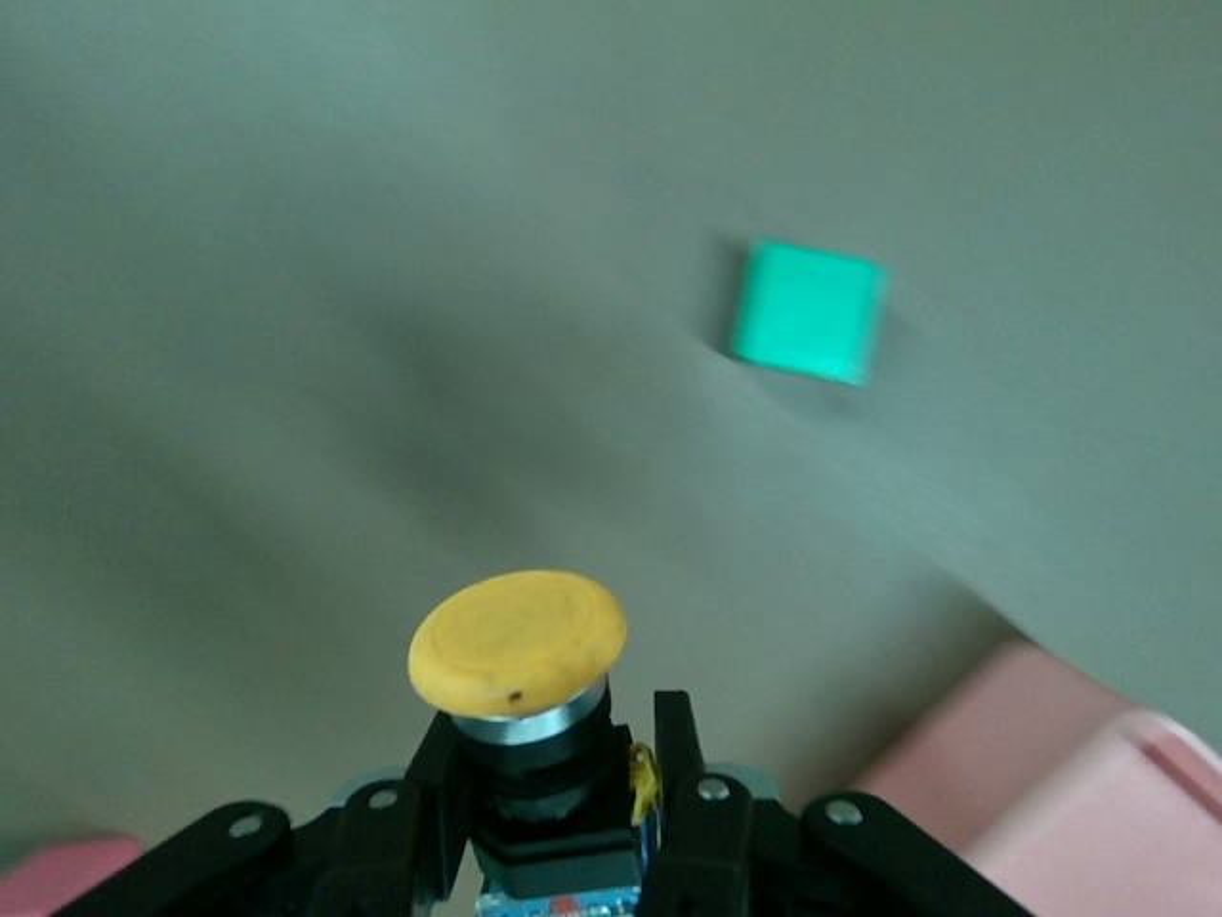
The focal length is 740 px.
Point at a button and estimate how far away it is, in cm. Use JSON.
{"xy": [522, 648], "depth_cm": 13.2}
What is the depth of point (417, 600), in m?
0.387
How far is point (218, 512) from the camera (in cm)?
38.9
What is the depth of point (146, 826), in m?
0.418
